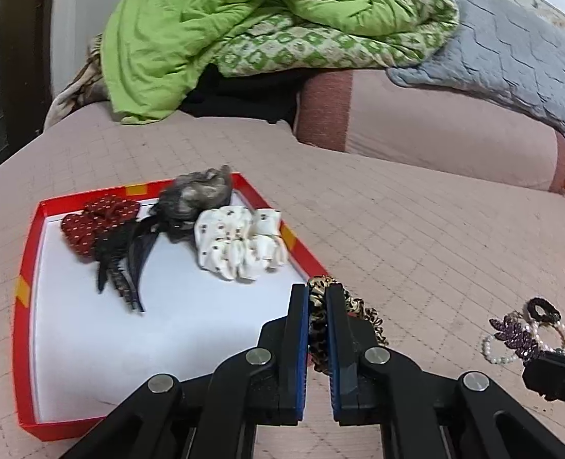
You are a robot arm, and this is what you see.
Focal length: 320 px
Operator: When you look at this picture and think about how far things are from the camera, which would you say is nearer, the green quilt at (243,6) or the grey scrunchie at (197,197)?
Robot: The grey scrunchie
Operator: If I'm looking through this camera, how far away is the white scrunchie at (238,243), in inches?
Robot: 11 inches
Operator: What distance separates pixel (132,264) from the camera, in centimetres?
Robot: 25 centimetres
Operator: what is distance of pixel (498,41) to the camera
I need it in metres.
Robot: 0.55 metres
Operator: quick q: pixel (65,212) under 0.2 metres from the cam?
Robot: No
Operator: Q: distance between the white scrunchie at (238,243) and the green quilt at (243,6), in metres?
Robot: 0.57 metres
